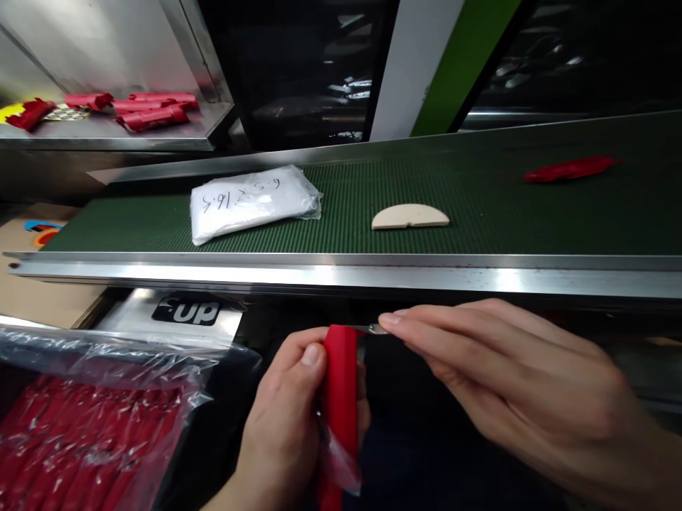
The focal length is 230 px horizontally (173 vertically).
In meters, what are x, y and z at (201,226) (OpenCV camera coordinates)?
(-0.235, -0.065, 0.355)

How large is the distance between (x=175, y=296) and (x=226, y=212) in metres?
0.388

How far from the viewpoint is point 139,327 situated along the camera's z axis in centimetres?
49.1

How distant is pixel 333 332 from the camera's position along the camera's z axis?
5.68 inches

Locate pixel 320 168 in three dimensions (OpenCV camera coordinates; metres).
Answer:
(-0.043, -0.232, 0.453)

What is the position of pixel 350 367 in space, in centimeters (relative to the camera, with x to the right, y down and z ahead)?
(0.5, 8.8, 13.5)

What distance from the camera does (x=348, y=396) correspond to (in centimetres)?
13.0

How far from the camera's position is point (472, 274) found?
28.9 centimetres

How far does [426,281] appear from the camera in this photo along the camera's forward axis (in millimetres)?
286

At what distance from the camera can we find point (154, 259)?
0.311 metres

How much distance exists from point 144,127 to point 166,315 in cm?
52.1

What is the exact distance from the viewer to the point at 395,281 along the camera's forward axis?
0.952 ft

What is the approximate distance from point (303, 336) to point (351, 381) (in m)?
0.044

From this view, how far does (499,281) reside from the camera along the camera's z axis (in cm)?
28.3

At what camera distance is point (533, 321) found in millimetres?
141

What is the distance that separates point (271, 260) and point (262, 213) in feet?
0.382

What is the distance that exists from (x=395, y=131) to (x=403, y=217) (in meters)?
0.292
